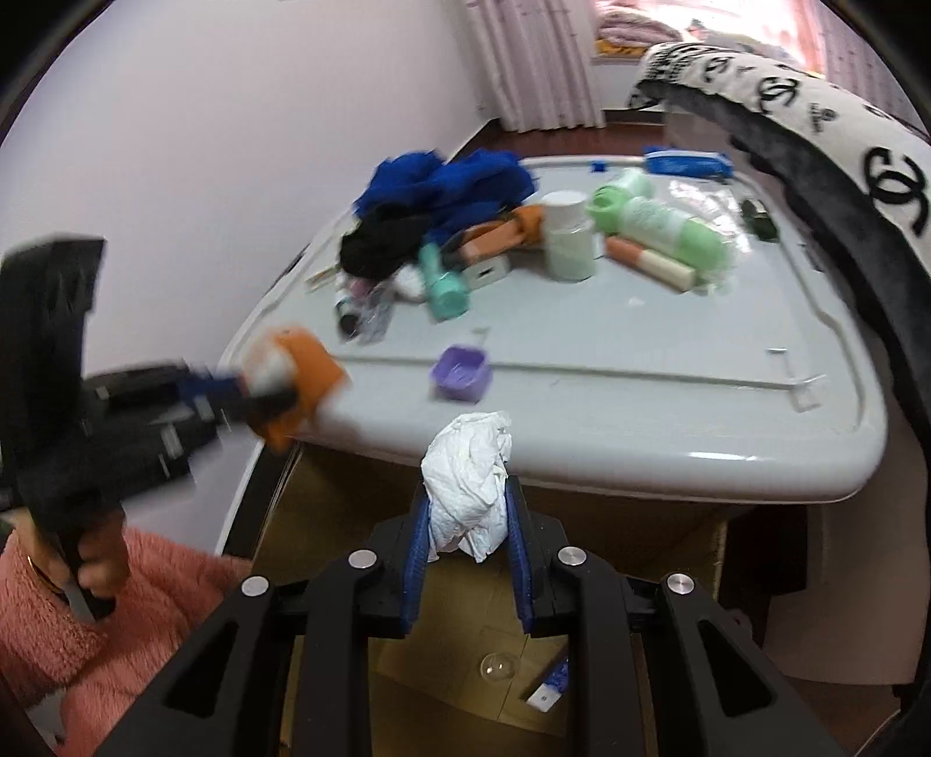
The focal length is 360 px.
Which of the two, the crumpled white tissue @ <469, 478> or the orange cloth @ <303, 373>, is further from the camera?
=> The orange cloth
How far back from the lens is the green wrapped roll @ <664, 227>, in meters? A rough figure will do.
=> 0.23 meters
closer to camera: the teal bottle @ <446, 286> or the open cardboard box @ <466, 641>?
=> The teal bottle
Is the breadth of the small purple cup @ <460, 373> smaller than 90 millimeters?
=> Yes
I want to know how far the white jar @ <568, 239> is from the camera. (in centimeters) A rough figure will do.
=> 25 centimeters
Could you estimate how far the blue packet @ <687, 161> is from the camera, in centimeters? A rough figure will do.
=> 32 centimeters
